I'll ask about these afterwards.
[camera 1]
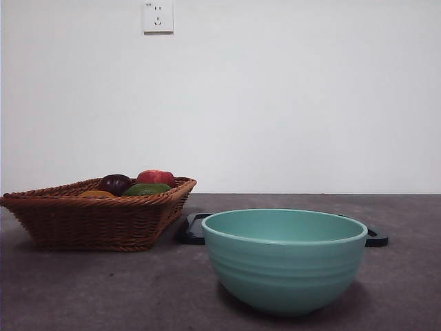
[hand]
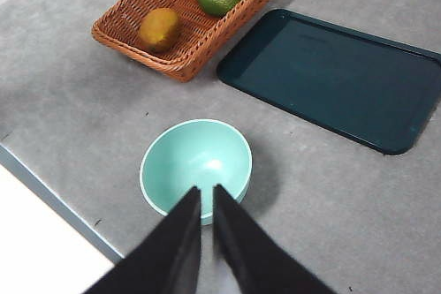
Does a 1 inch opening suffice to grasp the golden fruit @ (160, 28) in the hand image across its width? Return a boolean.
False
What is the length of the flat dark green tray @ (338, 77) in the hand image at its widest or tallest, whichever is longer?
around 10.6 inches
